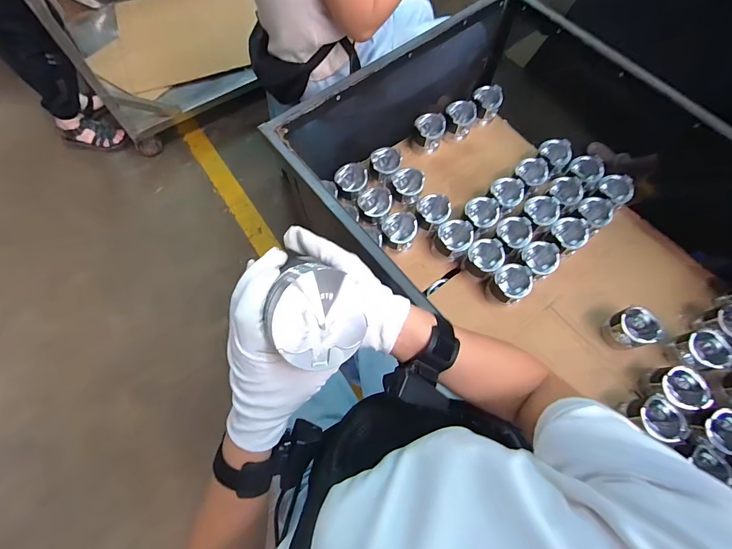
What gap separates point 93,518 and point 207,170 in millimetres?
1212

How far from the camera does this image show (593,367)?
0.827 meters

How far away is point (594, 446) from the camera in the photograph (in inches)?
10.40

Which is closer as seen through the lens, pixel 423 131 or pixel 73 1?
pixel 423 131

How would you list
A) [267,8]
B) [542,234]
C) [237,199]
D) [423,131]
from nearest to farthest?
[267,8] → [542,234] → [423,131] → [237,199]

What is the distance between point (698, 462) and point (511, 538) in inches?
29.21

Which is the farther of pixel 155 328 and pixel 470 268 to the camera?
pixel 155 328

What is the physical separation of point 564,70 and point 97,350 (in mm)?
1962

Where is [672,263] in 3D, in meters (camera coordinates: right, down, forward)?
(0.757, -0.027, 0.883)

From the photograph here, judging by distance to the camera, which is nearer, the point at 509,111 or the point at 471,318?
the point at 471,318

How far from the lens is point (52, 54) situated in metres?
1.131

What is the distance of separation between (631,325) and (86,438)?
151.6cm

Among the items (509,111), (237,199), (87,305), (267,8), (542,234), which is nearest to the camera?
(267,8)

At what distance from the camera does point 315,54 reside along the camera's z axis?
31.63 inches

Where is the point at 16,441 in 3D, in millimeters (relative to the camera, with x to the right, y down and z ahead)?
(-1051, 502, 1074)

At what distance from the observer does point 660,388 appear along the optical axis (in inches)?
28.71

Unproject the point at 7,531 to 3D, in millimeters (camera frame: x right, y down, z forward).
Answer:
(-1023, 734, 1020)

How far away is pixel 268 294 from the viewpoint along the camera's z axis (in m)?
0.285

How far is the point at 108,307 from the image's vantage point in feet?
3.900

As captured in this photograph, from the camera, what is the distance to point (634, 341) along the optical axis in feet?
2.476

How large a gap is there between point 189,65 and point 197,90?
0.136 metres

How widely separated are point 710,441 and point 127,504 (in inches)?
58.62

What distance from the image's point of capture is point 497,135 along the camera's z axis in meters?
1.035
